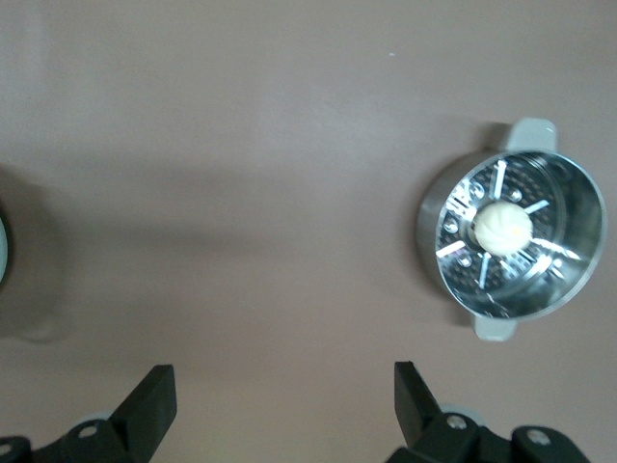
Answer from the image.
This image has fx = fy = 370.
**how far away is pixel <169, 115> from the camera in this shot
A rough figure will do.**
about 502 mm

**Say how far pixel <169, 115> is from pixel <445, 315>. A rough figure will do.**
about 512 mm

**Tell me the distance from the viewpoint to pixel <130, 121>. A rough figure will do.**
about 500 mm

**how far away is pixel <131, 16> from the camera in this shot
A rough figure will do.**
about 472 mm

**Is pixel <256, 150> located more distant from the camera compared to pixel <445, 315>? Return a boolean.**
false

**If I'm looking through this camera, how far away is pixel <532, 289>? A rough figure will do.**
about 577 mm

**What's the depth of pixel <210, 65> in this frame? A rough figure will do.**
about 492 mm

